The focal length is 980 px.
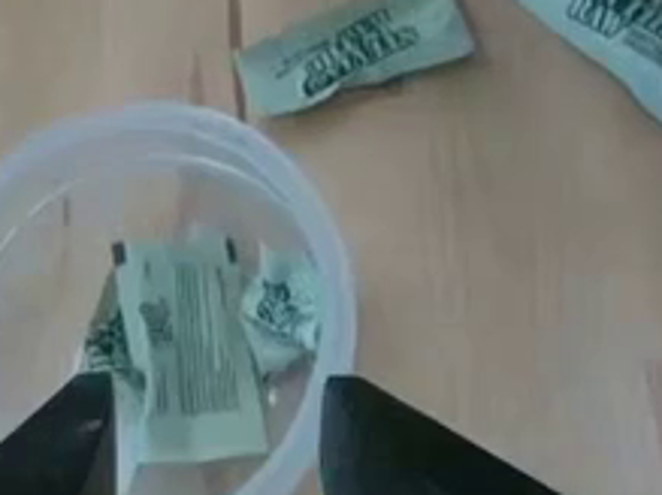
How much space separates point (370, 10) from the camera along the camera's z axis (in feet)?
0.910

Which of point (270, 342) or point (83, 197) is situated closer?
point (270, 342)

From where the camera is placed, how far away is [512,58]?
0.874 feet

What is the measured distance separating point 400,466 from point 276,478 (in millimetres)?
107

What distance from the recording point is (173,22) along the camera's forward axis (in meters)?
0.295

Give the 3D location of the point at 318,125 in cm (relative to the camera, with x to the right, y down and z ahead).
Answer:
(-0.5, -3.3, 27.1)

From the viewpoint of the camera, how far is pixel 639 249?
24.2 centimetres

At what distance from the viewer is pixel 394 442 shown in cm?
9.0

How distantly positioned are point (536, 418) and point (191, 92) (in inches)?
5.15

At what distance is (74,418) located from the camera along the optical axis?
9.1cm

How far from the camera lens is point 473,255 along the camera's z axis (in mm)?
250

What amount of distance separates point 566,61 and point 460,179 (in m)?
0.040

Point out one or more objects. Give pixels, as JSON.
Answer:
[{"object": "clear cup", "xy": [125, 327]}]

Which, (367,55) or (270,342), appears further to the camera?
(367,55)

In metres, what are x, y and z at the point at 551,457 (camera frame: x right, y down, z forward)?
(0.047, 0.046, 0.230)

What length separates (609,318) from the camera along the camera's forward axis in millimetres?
238

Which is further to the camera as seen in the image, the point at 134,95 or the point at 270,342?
the point at 134,95

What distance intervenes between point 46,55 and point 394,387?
0.503ft
